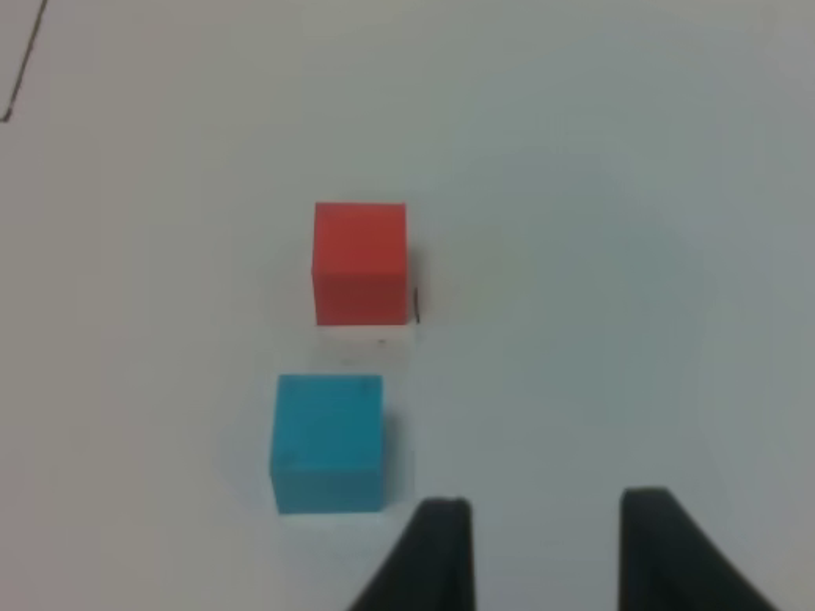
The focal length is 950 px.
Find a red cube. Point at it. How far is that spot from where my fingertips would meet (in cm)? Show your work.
Where the fingertips would meet: pixel (525, 539), depth ≈ 12.0 cm
Red cube: pixel (358, 256), depth ≈ 41.0 cm
Ahead = object depth - fingertip depth = 41.0 - 12.0 = 29.0 cm
Right of the fingertips ≈ -6.6 cm
Down from the fingertips ≈ -4.9 cm
Straight-line distance = √(ahead² + right² + down²) = √(29.0² + (-6.6)² + (-4.9)²) = 30.1 cm
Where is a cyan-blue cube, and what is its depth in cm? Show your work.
Pixel: (327, 443)
Opposite edges: (328, 374), (328, 512)
Apparent span = 512 - 374 = 138 px
Real span ≈ 5.4 cm
Distance = focal length × real span / apparent span = 950 × 5.4 / 138 = 37.2 cm
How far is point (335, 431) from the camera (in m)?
0.360
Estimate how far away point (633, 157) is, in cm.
52.8
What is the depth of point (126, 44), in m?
0.544
